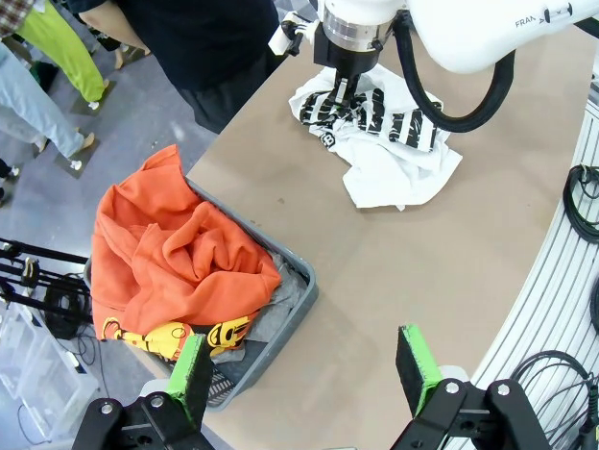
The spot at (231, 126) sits 64.3 centimeters from the camera.
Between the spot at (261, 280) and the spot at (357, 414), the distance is 25.0 centimeters.
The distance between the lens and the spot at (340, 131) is 55.2 centimeters.
